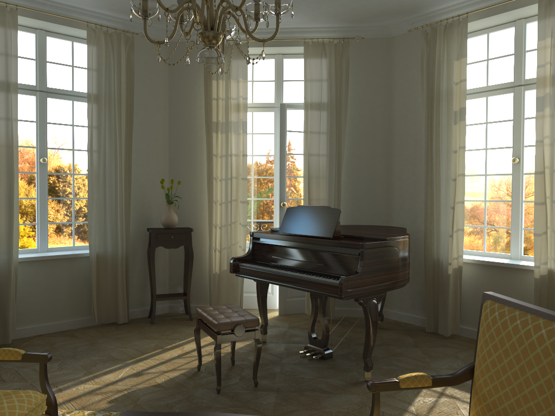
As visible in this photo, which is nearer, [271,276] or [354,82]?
[271,276]

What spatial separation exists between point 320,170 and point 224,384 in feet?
9.55

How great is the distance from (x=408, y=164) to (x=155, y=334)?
3514 mm

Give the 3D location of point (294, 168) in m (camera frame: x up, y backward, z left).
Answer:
(0.50, -6.17, -0.21)

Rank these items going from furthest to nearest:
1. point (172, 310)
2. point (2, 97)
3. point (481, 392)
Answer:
point (172, 310), point (2, 97), point (481, 392)

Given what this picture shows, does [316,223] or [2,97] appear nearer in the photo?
[316,223]

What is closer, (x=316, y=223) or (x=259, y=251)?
(x=316, y=223)

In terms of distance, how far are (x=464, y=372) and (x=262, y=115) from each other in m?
4.77

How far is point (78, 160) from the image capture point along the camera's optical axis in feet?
18.9

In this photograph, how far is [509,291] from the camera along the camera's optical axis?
489 cm

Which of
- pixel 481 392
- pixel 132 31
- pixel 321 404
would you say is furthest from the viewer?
pixel 132 31

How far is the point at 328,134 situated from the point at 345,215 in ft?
3.41

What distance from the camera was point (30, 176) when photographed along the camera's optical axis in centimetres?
544

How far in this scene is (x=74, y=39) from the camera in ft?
18.7

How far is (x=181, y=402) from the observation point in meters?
3.55

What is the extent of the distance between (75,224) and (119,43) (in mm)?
2193

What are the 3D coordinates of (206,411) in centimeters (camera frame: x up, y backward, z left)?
(-144, -340, 50)

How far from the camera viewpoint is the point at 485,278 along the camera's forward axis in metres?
5.07

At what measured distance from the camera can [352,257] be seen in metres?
3.93

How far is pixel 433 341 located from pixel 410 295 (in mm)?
800

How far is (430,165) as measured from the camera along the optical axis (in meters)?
5.34

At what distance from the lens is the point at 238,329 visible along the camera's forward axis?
3.71 m

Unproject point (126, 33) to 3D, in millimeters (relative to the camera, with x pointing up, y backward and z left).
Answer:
(2102, -5798, 1821)
